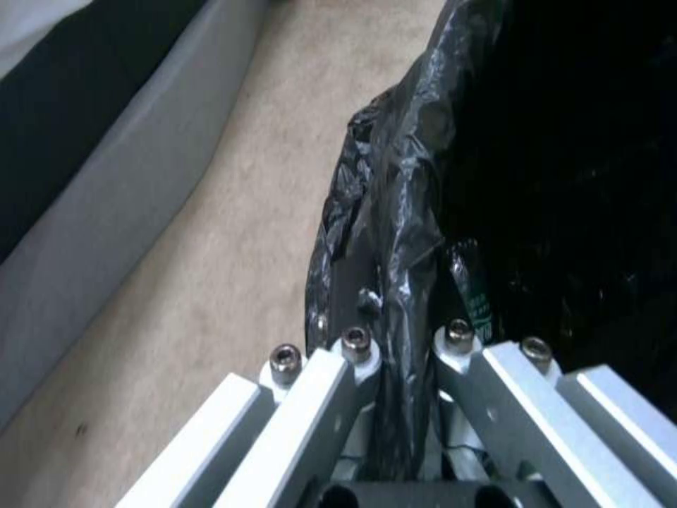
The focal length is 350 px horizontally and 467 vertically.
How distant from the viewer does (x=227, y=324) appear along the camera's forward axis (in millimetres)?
574

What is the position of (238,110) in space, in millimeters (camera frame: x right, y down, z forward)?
(-263, -292, 910)

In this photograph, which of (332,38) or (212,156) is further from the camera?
(332,38)

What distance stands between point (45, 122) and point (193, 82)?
0.30m

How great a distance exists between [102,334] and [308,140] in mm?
500

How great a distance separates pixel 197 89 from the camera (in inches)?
30.19

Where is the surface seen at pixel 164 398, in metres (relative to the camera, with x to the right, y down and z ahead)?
(-0.270, 0.166, 0.531)

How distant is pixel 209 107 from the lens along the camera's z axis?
2.661 feet

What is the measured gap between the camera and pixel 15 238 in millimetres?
503

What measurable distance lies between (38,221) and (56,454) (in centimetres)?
27.4

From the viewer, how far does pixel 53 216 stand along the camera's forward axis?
1.809 feet

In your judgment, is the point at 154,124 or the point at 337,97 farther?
the point at 337,97

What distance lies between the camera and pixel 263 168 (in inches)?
29.95

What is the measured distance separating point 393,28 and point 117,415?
92.1 cm

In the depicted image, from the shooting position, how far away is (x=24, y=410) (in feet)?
1.91

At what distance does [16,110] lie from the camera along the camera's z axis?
1.592ft

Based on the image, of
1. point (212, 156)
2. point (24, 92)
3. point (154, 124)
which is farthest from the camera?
point (212, 156)

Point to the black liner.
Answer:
(395,283)
